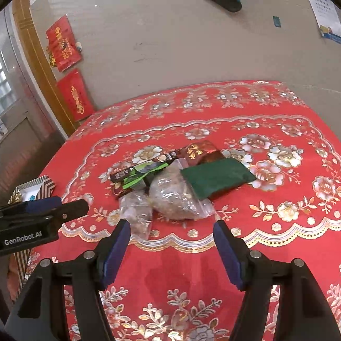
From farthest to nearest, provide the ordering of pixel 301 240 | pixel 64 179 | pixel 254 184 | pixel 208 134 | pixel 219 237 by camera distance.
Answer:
pixel 64 179 → pixel 208 134 → pixel 254 184 → pixel 301 240 → pixel 219 237

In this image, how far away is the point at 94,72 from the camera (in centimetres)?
56.2

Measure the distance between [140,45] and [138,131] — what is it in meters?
0.396

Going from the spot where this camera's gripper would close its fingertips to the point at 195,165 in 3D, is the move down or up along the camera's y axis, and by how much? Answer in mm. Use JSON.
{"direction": "up", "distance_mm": 51}

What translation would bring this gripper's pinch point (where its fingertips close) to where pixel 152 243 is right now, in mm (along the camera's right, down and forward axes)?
(-23, 42, 52)

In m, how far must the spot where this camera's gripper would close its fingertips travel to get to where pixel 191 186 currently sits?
0.071

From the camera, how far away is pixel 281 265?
6.0cm

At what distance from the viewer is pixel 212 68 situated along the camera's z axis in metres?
0.506

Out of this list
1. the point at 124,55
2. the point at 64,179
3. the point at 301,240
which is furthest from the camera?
the point at 124,55

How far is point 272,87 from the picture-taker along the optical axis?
16.48 inches

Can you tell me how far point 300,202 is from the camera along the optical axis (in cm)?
15.6

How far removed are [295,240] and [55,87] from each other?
3.289ft

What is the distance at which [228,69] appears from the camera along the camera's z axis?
0.497 meters

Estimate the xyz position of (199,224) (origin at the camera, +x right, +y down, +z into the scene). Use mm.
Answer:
(35, 64, 181)

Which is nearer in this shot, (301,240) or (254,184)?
(301,240)

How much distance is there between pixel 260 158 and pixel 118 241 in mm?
230

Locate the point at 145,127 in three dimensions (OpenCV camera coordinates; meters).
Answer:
(-0.061, -0.107, 0.390)

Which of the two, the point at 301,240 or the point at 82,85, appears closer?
the point at 301,240

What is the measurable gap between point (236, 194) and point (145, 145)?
21.0 cm

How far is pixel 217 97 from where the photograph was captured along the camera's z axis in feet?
1.386

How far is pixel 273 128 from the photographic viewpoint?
0.270 metres

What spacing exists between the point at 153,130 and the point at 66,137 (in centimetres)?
63.7

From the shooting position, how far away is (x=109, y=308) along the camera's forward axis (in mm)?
125

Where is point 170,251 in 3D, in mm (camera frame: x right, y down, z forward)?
(0, 92, 166)

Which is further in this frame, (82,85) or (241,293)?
(82,85)

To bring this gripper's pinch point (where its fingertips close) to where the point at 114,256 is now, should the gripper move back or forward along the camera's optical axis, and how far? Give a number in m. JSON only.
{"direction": "back", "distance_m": 0.049}

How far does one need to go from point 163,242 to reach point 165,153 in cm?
14.9
